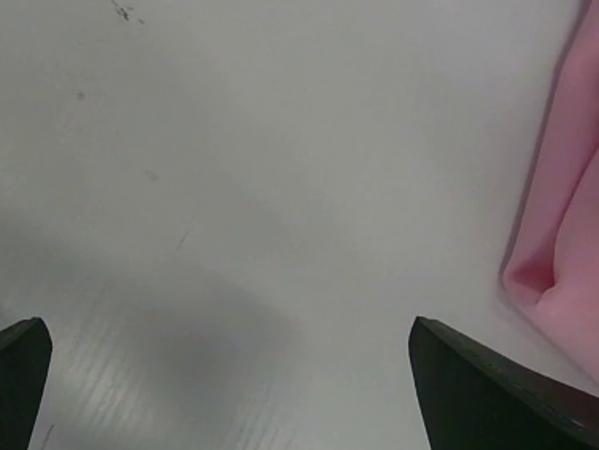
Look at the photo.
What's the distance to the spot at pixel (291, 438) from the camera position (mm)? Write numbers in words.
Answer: two hundred two millimetres
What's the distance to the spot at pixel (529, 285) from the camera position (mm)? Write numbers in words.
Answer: two hundred forty-six millimetres
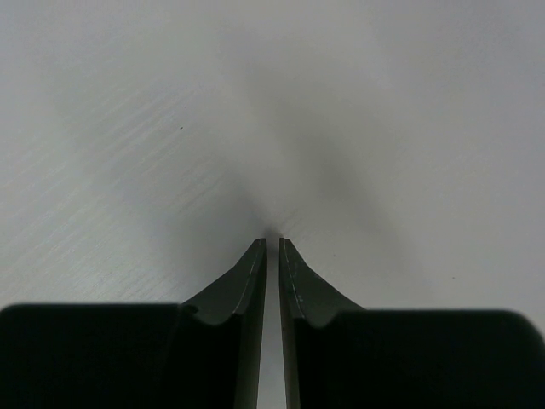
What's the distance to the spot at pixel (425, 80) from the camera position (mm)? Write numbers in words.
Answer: one hundred seventy-two millimetres
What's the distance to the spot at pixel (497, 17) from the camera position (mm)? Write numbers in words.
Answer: one hundred eighty-one millimetres
